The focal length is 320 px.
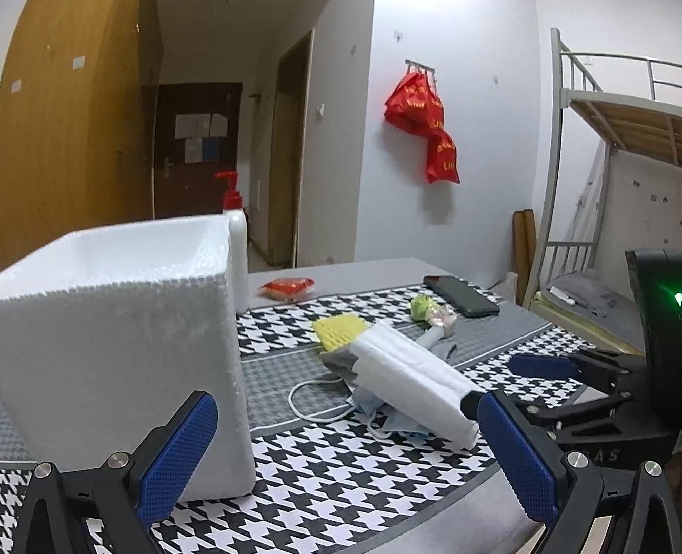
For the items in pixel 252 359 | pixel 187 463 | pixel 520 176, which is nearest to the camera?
pixel 187 463

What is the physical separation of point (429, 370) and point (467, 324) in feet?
0.799

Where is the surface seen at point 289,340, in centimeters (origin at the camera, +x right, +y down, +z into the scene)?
(-6.4, 7.9, 38.2)

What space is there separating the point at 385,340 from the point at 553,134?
4.755 feet

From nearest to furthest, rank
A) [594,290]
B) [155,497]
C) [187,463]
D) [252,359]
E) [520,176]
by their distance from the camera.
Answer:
[155,497] → [187,463] → [252,359] → [594,290] → [520,176]

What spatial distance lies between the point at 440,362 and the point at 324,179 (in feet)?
5.609

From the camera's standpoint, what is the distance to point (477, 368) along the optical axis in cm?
34.1

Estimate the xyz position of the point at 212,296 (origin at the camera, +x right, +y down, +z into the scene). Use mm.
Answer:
(-55, 8, 127)

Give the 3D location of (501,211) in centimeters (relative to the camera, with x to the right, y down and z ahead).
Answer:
(114.0, -48.4, 201.8)

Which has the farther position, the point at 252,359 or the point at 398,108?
the point at 398,108

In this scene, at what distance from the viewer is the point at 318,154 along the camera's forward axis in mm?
1874

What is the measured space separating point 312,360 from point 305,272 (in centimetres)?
29.7

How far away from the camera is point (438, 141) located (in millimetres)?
1497

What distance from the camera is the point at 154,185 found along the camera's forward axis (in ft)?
10.433

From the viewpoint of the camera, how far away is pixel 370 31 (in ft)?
4.016

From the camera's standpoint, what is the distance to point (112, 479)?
0.051m

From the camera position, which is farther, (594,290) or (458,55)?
(458,55)

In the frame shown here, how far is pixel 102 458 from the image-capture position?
0.417 ft

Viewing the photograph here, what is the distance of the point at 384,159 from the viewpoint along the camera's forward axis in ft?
4.859

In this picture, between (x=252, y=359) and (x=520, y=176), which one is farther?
(x=520, y=176)

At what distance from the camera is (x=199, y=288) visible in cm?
12.4

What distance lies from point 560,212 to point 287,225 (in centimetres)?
236.8

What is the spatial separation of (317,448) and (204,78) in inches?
161.53
